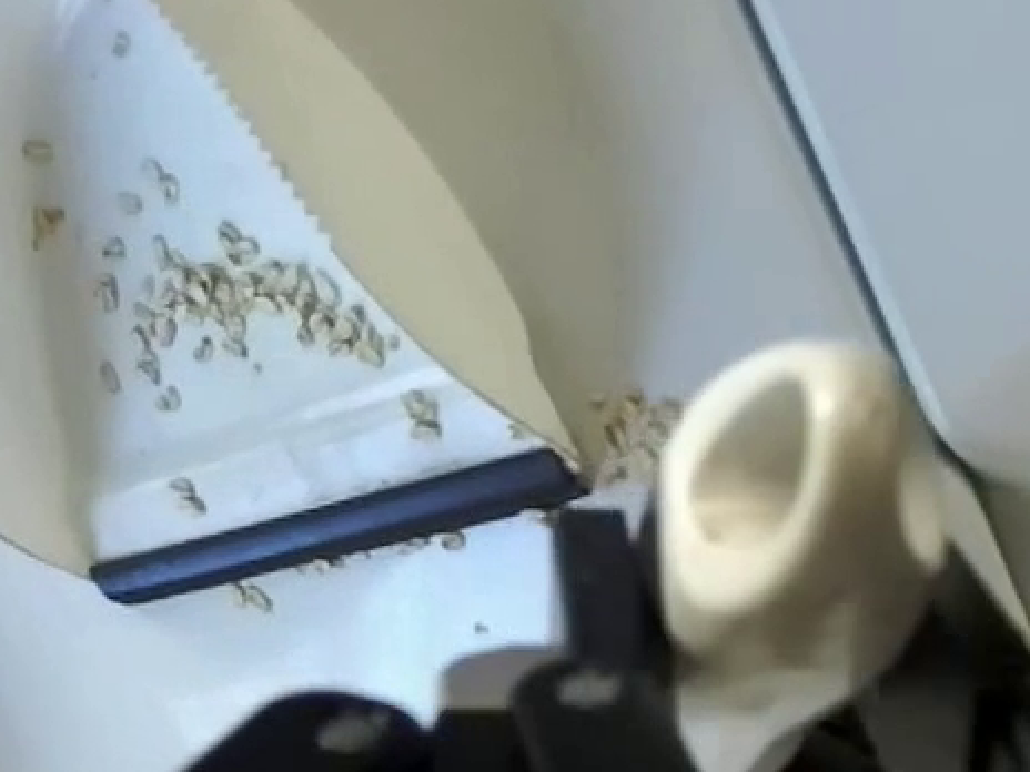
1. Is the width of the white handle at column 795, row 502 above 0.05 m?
no
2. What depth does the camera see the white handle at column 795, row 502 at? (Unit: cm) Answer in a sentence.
The estimated depth of the white handle at column 795, row 502 from the camera is 14.8 cm.
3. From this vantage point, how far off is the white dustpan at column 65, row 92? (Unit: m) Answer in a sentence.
From the lens, the white dustpan at column 65, row 92 is about 0.484 m away.
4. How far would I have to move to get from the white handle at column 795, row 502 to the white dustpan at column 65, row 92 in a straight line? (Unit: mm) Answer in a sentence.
The actual distance between the white handle at column 795, row 502 and the white dustpan at column 65, row 92 is close to 383 mm.
